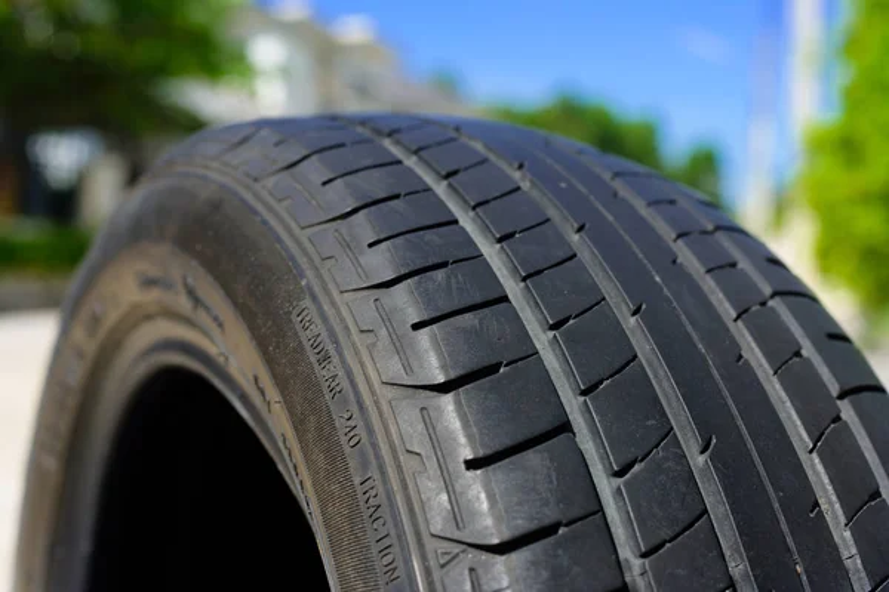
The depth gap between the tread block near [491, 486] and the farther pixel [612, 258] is 6.8 centimeters.
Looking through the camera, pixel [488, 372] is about 37.3 centimeters away.
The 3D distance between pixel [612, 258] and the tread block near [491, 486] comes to 9.4 centimeters.
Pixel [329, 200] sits 42.1 centimeters from the camera.
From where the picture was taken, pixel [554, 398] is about 37.3 centimeters away.
